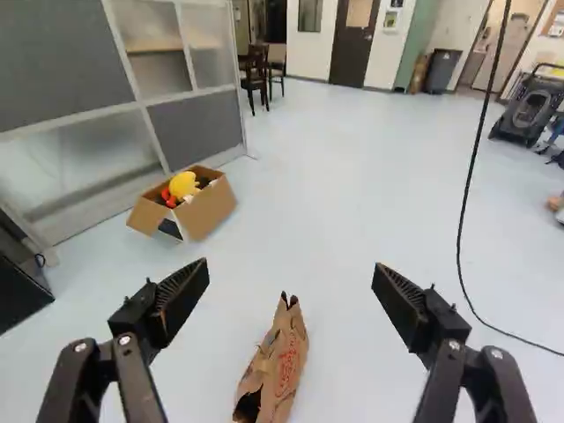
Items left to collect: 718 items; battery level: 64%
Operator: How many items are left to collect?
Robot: 718 items
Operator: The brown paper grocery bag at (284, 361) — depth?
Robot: ~0.67 m
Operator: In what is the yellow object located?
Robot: In the cardboard box
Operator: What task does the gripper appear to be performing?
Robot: Picking up a crumpled brown paper bag
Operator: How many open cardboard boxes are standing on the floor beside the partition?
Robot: One
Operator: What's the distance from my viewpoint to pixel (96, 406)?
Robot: ~0.09 m
